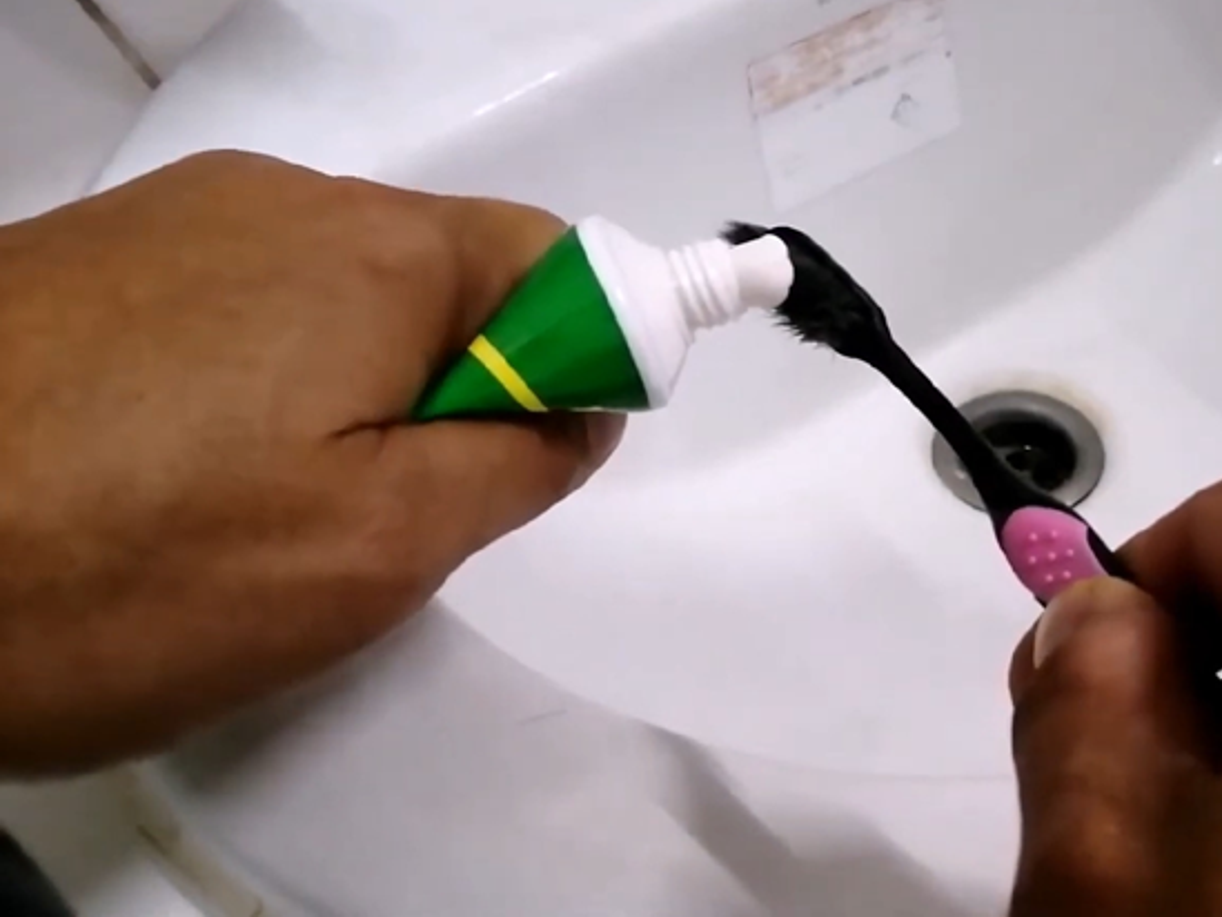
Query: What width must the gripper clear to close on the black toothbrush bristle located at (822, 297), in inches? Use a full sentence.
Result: The true width of the black toothbrush bristle located at (822, 297) is 0.5 inches.
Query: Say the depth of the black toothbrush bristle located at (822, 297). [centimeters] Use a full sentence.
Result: Looking through the camera, the black toothbrush bristle located at (822, 297) is about 38.1 centimeters away.
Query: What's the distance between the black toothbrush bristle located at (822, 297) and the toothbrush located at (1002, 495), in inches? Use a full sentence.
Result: The actual distance between the black toothbrush bristle located at (822, 297) and the toothbrush located at (1002, 495) is close to 2.1 inches.
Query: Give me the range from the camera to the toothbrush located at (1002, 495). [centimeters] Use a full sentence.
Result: From the viewpoint of this photo, the toothbrush located at (1002, 495) is 40.5 centimeters away.
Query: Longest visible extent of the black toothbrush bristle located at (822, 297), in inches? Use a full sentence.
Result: Lengthwise, the black toothbrush bristle located at (822, 297) comes in at around 1.3 inches.
